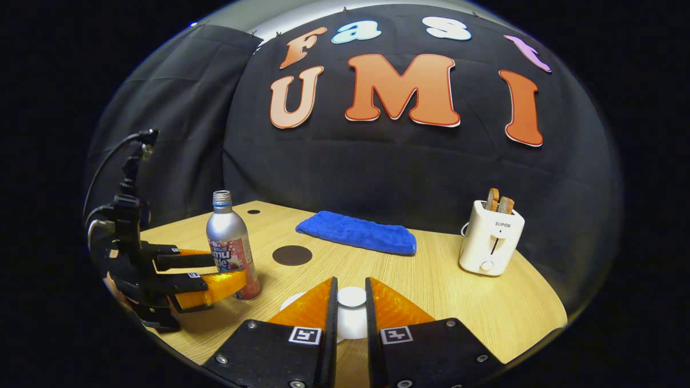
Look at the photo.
Input: Can you tell how far the folded blue cloth at (354, 233) is from the camera? Use inches. Just the number.
Output: 19.4
Input: Find the difference in distance from the camera, the white toaster at (491, 242) versus the point at (414, 318). Use inches. Just the number.
Output: 7.0
Input: What's the z-distance of the dark round coaster at (292, 254) from the camera? Use inches. Just the number.
Output: 15.2
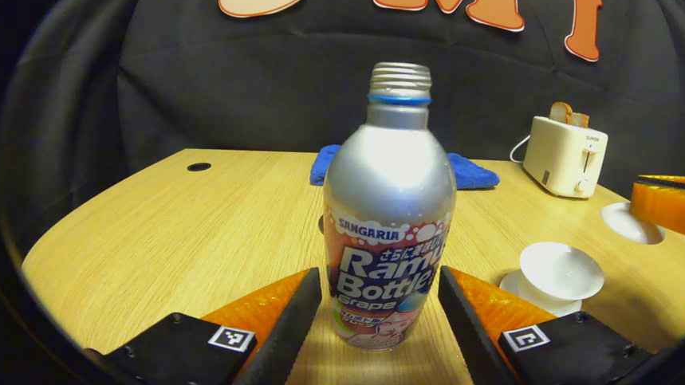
Input: Can you tell how far the table at (183, 234) is from the camera? Use inches. Just the number.
Output: 10.5
Input: Find the difference in distance from the camera, the point at (261, 206) versus the point at (401, 276). Use inches. Just the number.
Output: 9.7
Input: What's the z-distance of the point at (375, 118) from the camera? Use inches. Just the number.
Output: 3.7
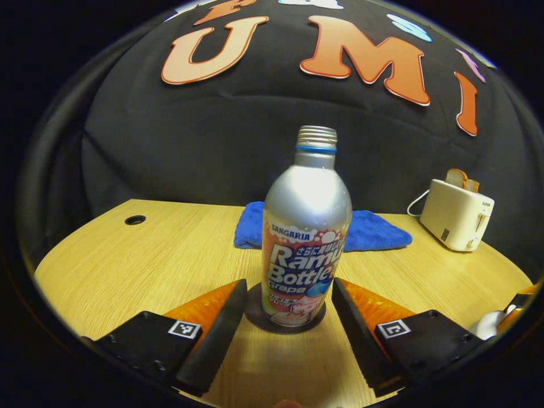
Input: Can you tell how far the point at (144, 226) is from the camera? Use inches. Just the number.
Output: 12.1
Input: Find the difference in distance from the camera, the bench at (150, 255) versus the dark coaster at (258, 314). Use inches. Just the number.
Output: 3.5
Input: What's the z-distance of the point at (323, 311) from the camera? Use inches. Just the number.
Output: 5.8
